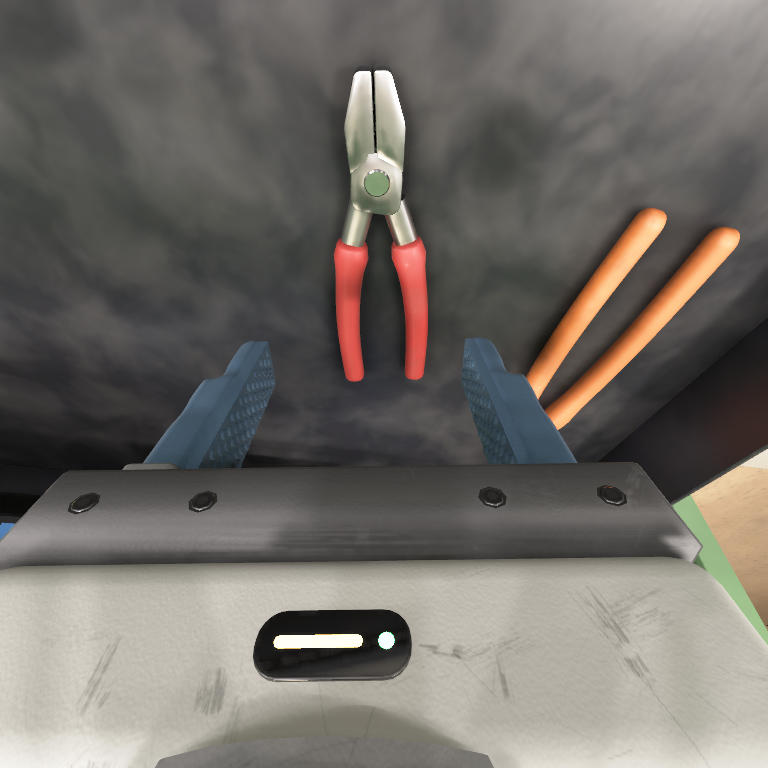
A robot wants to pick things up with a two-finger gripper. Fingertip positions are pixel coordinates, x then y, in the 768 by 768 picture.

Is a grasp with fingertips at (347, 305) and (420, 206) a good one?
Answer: No

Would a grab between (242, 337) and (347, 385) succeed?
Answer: No

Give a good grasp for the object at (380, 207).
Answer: [[314, 264], [446, 258]]

